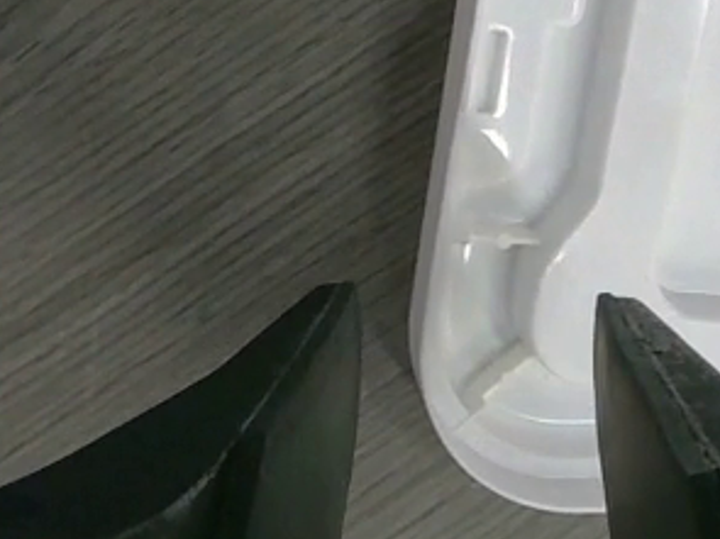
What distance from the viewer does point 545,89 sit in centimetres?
16.4

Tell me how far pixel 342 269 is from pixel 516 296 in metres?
0.029

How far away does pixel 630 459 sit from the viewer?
105 millimetres

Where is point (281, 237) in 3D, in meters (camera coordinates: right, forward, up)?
(-0.012, 0.175, 0.005)

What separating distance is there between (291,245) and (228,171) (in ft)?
0.053

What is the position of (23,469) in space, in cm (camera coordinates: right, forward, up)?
(-5.4, 18.3, -3.2)

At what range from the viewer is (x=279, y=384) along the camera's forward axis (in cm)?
10.8

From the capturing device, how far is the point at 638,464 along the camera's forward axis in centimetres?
10.0

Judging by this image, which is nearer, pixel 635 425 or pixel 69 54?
pixel 635 425

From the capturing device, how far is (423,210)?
170 millimetres

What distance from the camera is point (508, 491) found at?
0.588ft

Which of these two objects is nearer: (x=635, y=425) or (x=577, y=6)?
(x=635, y=425)

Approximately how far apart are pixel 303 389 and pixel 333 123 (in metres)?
0.072

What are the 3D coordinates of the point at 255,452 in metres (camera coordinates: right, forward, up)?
(-0.008, 0.090, -0.015)

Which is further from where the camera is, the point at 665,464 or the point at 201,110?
the point at 201,110

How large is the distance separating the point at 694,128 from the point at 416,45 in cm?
5.1

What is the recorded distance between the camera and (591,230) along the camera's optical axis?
0.175 meters

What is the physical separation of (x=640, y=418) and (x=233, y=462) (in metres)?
0.037

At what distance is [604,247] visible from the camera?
17.6 centimetres

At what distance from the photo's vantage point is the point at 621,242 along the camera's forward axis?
0.581ft
